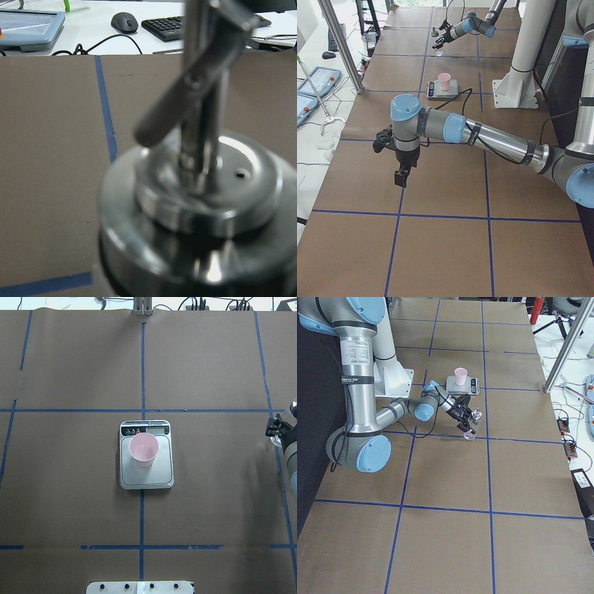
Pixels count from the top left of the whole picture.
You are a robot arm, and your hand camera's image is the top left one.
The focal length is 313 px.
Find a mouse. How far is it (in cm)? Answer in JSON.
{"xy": [125, 22], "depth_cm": 92.9}
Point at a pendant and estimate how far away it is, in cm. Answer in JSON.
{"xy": [3, 27], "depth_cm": 79.4}
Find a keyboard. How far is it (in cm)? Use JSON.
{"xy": [168, 28], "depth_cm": 93.5}
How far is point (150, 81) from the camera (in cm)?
49.7
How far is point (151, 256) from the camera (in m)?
0.122
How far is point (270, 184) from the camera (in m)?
0.133
